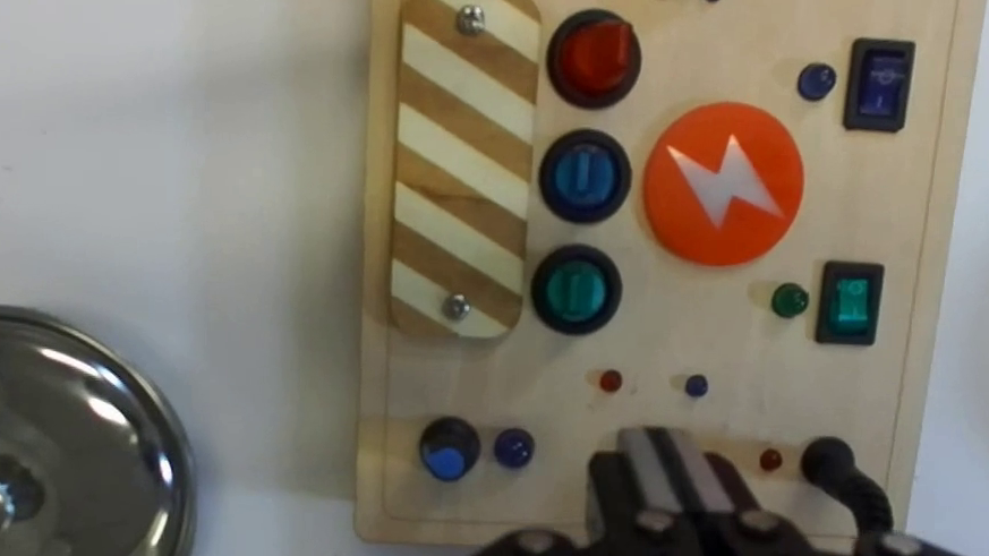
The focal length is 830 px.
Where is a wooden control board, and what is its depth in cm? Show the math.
Position in the image: (500, 384)
Endpoints: (364, 259), (944, 270)
Size in pixels = sqrt((944 - 364)**2 + (270 - 259)**2) = 580 px
Real size ~ 14.8 cm
Depth = focal length * real size / size in pixels = 830 * 14.8 / 580 = 21.2 cm
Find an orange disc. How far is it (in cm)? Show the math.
Position in the image: (725, 241)
Endpoints: (723, 102), (723, 266)
Size in pixels = 266 - 102 = 164 px
Real size ~ 3.9 cm
Depth = focal length * real size / size in pixels = 830 * 3.9 / 164 = 19.7 cm
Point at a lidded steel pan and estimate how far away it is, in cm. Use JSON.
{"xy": [1, 485], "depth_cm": 20.9}
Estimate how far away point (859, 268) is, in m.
0.210
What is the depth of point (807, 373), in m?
0.217
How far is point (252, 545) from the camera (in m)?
0.248
